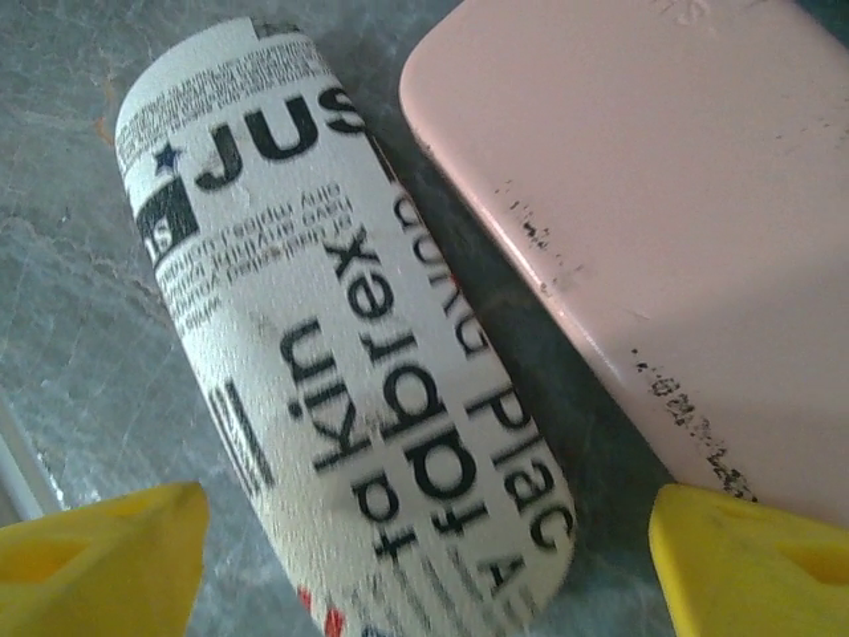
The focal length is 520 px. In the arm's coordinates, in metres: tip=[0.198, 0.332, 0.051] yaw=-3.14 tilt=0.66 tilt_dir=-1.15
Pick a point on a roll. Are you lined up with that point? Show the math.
Roll: at (352, 332)
Spot straight below the gripper: (434, 507)
Offset right in the image ≈ -0.016 m
Offset up in the image ≈ 0.033 m
Image right, in the arm's axes = (cos(yaw), sin(yaw)) = (cos(-3.14), sin(-3.14)) = (-1.000, -0.002)
Image up, in the arm's axes = (-sin(yaw), cos(yaw)) = (0.002, -1.000)
Move = offset right × image right + offset up × image up = -0.016 × (-1.000, -0.002) + 0.033 × (0.002, -1.000) = (0.016, -0.033) m
New position = tip + move = (0.198, 0.332) + (0.016, -0.033) = (0.214, 0.299) m
Distance to move = √(0.016² + (-0.033)²) = 0.037 m
Lined up (within 0.02 m)? 0.037 ≥ 0.02, so no
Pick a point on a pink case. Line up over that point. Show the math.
Pink case: at (637, 226)
Spot straight below the gripper: (434, 507)
Offset right in the image ≈ 0.037 m
Offset up in the image ≈ 0.051 m
Image right, in the arm's axes = (cos(yaw), sin(yaw)) = (cos(-3.14), sin(-3.14)) = (-1.000, -0.002)
Image up, in the arm's axes = (-sin(yaw), cos(yaw)) = (0.002, -1.000)
Move = offset right × image right + offset up × image up = 0.037 × (-1.000, -0.002) + 0.051 × (0.002, -1.000) = (-0.037, -0.051) m
New position = tip + move = (0.198, 0.332) + (-0.037, -0.051) = (0.161, 0.281) m
Distance to move = √((-0.037)² + (-0.051)²) = 0.063 m
Lined up before moving (within 0.02 m)? 0.063 ≥ 0.02, so no
